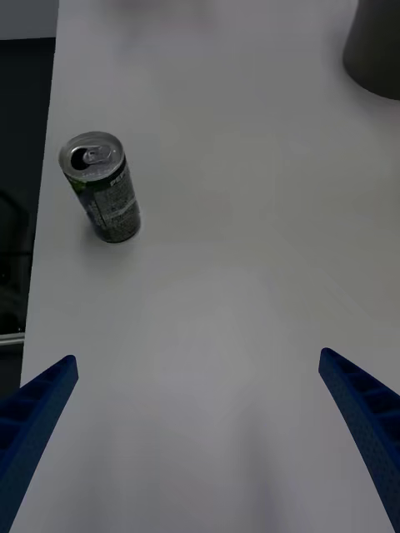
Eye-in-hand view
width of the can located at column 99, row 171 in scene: 4.6 centimeters
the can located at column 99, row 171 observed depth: 25.5 centimeters
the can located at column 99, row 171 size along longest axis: 10.6 centimeters
